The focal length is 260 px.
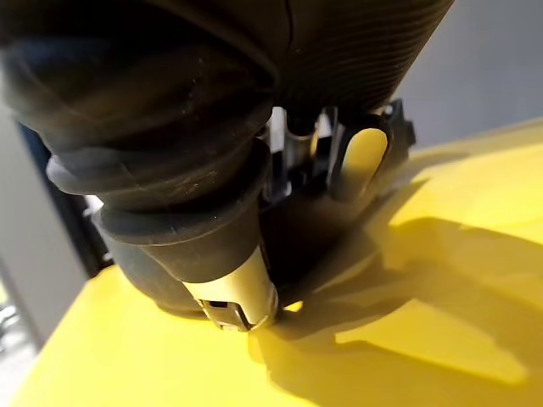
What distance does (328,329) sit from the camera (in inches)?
4.51

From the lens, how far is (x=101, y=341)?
0.577 ft

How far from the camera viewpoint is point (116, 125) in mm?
46

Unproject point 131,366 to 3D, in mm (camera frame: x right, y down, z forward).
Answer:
(-74, 83, 139)

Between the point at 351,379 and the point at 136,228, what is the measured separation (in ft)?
0.287

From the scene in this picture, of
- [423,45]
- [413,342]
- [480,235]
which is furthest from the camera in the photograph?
[480,235]

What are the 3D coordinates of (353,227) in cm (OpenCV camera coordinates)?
(6.0, 0.9, 18.0)

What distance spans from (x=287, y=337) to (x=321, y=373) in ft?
0.079

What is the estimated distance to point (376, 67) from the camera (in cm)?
7.0

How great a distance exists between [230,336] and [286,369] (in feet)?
0.124

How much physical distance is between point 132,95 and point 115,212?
3.5 cm

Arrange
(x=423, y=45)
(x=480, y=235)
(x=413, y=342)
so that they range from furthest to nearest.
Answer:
(x=480, y=235)
(x=413, y=342)
(x=423, y=45)

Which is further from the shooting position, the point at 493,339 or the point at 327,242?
the point at 327,242

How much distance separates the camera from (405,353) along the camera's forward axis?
94 mm

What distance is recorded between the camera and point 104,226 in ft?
0.226

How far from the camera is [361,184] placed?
0.128 m

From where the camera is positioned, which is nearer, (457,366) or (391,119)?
(457,366)

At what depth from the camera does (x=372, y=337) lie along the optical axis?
0.104 meters

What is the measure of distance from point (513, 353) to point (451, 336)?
0.057ft

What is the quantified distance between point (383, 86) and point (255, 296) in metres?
0.081

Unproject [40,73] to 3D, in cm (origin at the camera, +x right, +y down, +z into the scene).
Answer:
(-3.4, -2.1, 3.8)

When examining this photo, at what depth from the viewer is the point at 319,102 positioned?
0.286 feet
